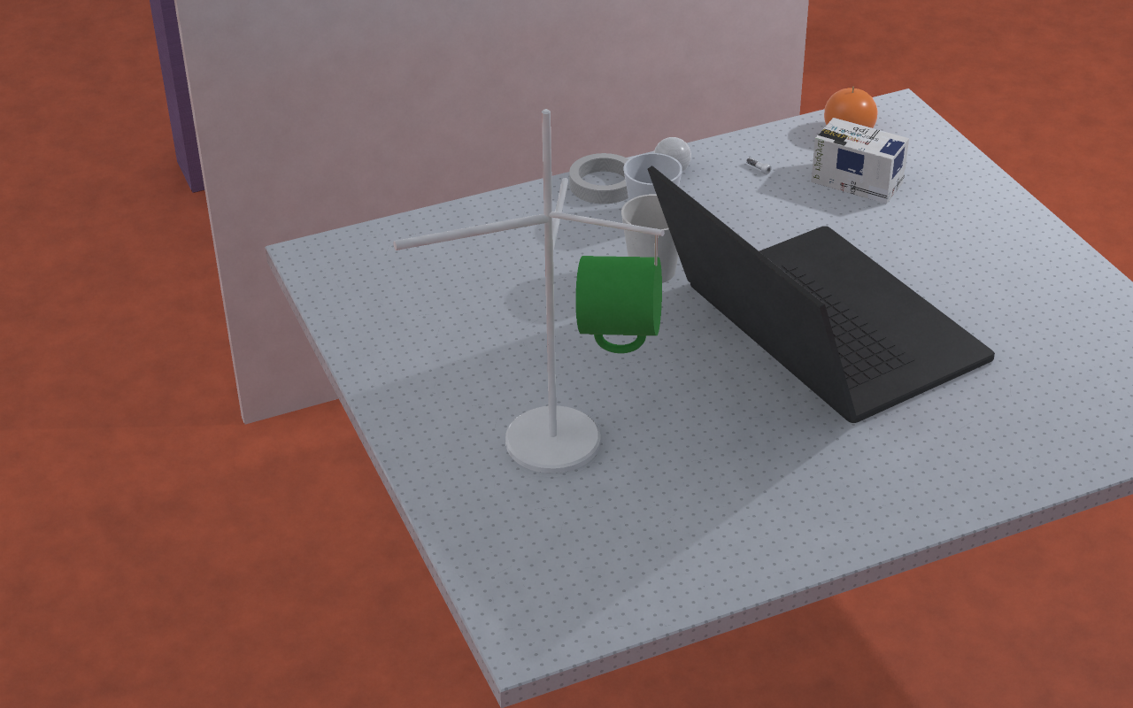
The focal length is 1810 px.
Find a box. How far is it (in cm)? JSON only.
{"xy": [859, 160], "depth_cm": 265.3}
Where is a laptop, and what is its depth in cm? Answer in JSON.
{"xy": [795, 325], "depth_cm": 223.2}
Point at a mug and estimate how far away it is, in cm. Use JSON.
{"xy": [619, 299], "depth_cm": 197.1}
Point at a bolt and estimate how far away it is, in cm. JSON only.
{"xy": [759, 165], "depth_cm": 273.8}
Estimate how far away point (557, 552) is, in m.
2.111
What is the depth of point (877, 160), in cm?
263.7
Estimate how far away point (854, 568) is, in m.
2.085
